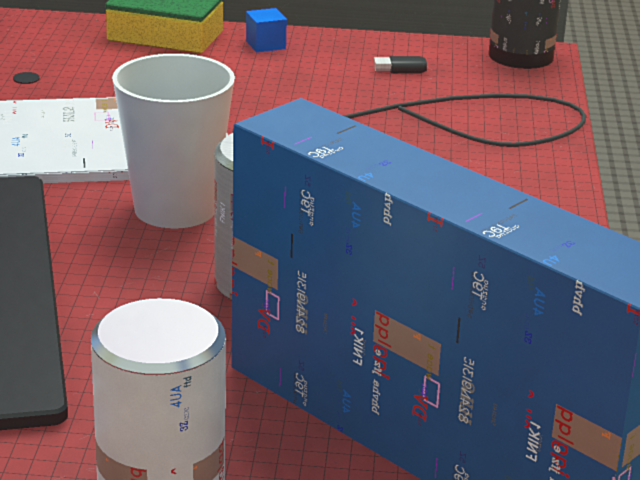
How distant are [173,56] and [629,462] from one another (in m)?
0.534

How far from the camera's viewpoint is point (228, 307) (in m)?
1.084

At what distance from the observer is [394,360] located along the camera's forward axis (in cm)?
90.1

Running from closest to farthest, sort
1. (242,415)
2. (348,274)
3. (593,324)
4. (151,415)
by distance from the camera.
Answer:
(593,324), (151,415), (348,274), (242,415)

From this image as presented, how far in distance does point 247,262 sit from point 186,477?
16.2cm

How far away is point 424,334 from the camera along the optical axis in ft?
2.871

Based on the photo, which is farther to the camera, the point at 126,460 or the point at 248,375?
the point at 248,375

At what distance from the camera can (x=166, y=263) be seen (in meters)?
1.134

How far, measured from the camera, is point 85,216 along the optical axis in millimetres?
1193

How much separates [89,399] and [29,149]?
350 mm

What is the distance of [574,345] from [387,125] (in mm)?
585

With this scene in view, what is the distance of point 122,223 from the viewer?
3.888 ft

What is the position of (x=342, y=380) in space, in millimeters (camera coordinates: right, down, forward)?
(14, 85, 941)

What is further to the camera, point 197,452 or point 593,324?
point 197,452

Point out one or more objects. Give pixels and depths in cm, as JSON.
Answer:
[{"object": "cup", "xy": [173, 134], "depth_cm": 113.1}, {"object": "can", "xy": [159, 392], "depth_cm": 82.8}]

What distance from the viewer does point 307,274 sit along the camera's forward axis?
930 mm

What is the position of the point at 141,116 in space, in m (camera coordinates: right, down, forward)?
(-0.130, -0.090, 1.128)

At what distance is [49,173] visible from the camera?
4.054ft
